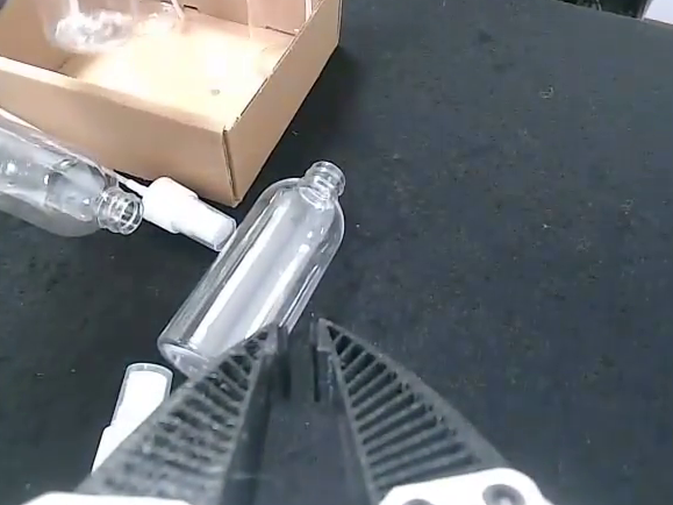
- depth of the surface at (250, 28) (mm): 320
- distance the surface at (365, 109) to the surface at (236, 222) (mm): 100
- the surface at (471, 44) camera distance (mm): 323
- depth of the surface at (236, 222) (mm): 247
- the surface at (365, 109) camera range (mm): 290
